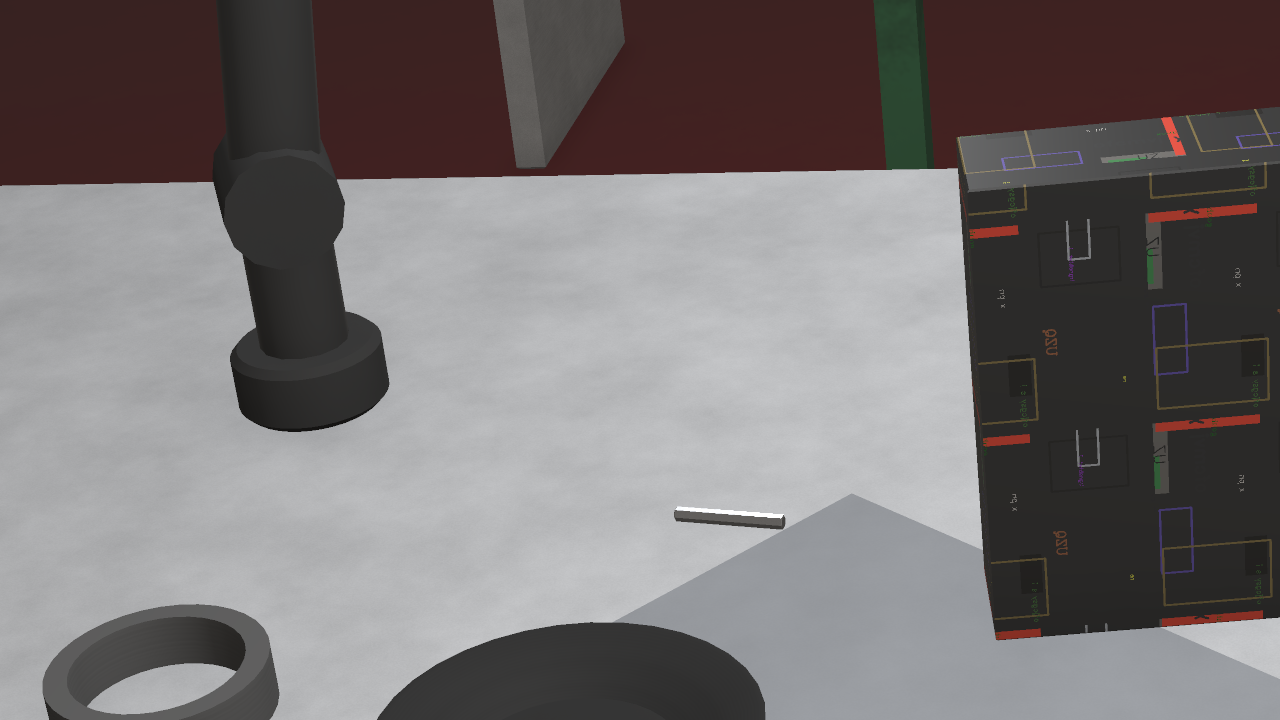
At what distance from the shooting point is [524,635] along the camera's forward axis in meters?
1.170

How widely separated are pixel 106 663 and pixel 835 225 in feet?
1.780

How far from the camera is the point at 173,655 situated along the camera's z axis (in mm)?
1220

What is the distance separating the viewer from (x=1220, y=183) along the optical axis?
1.067 meters

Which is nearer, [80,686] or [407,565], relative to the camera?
[80,686]

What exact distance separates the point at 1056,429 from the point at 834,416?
0.259m

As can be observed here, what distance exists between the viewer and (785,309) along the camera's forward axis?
4.859 ft

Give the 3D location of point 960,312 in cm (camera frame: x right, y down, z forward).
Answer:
(16.7, -2.5, 145.4)

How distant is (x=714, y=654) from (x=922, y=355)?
1.051 ft

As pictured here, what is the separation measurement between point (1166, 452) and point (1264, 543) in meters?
0.060

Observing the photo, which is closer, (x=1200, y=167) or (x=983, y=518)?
(x=1200, y=167)

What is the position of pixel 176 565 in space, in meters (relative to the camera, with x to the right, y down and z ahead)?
(-0.217, 0.096, 1.303)

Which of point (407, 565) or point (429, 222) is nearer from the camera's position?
point (407, 565)

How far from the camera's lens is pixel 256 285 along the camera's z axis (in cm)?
139.9

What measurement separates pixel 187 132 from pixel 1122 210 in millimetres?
3161

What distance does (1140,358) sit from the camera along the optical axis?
110.1cm

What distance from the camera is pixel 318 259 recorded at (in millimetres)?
1394

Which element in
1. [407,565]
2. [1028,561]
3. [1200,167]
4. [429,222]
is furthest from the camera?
[429,222]

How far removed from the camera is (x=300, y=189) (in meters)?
1.362

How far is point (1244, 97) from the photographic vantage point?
12.361ft

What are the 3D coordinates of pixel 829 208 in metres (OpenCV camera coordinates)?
(0.109, -0.087, 1.596)

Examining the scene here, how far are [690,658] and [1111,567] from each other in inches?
6.96

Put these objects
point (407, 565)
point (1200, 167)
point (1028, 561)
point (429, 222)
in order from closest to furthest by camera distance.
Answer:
point (1200, 167) → point (1028, 561) → point (407, 565) → point (429, 222)
